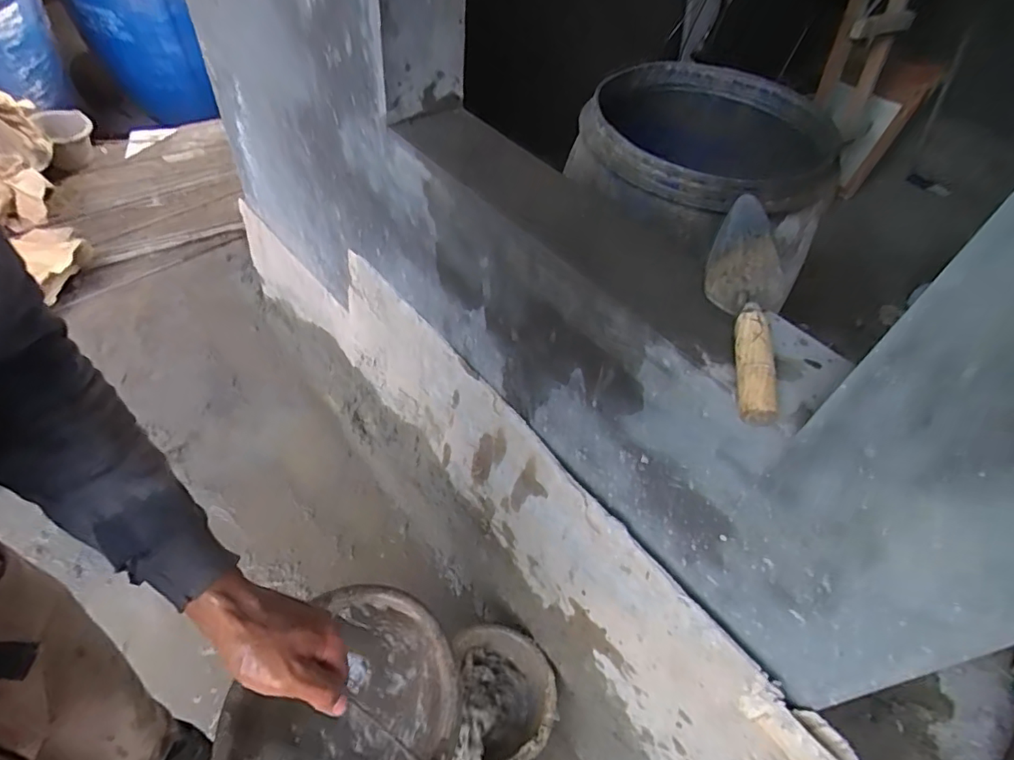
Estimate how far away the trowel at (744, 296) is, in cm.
58.9
